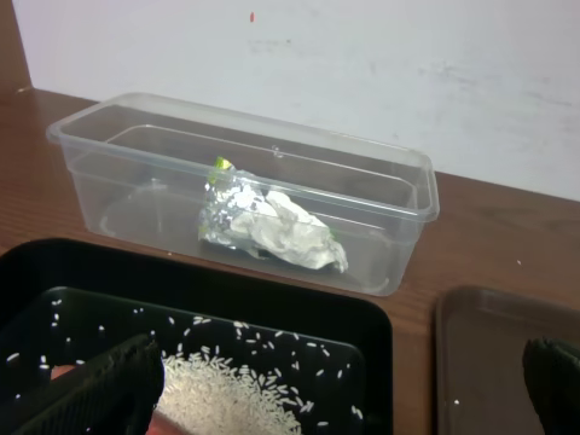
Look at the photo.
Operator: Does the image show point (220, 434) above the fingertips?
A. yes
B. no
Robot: B
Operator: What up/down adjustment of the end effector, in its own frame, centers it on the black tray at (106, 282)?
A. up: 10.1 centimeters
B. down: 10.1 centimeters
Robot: B
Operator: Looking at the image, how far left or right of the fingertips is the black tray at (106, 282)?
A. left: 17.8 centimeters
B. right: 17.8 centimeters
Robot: A
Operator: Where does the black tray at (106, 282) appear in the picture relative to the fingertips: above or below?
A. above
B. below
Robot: A
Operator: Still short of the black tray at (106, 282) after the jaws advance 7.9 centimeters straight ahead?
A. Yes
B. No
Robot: A
